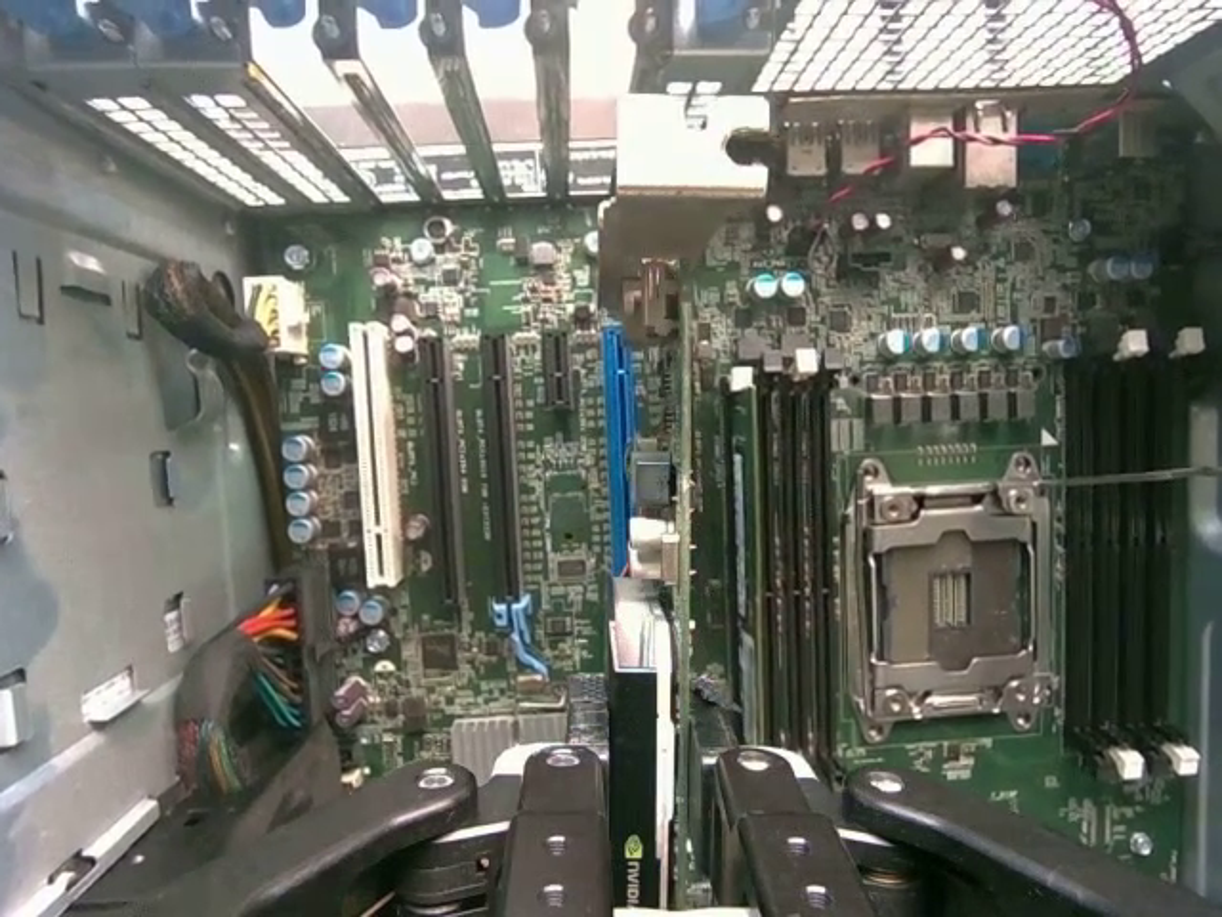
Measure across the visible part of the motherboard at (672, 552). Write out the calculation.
Actual size ≈ 30.4 cm
Endpoints: (332, 583), (1182, 507)
Size in pixels = √((1182 − 332)² + (583 − 507)²) = 853 px
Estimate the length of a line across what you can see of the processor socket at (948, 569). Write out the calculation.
Actual size ≈ 8.3 cm
Endpoints: (945, 487), (954, 716)
Size in pixels = √((954 − 945)² + (716 − 487)²) = 229 px
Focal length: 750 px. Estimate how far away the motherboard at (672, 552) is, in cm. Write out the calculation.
Depth = focal length × actual size / size in pixels = 750 × 30.4 / 853 = 26.7 cm
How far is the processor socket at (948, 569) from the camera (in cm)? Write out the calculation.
Depth = focal length × actual size / size in pixels = 750 × 8.3 / 229 = 27.2 cm
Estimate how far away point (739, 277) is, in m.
0.258
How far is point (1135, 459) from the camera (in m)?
0.267
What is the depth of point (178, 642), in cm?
20.0
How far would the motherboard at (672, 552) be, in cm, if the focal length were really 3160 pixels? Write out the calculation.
Depth = focal length × actual size / size in pixels = 3160 × 30.4 / 853 = 112.6 cm
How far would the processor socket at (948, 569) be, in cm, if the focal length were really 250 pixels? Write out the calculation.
Depth = focal length × actual size / size in pixels = 250 × 8.3 / 229 = 9.1 cm
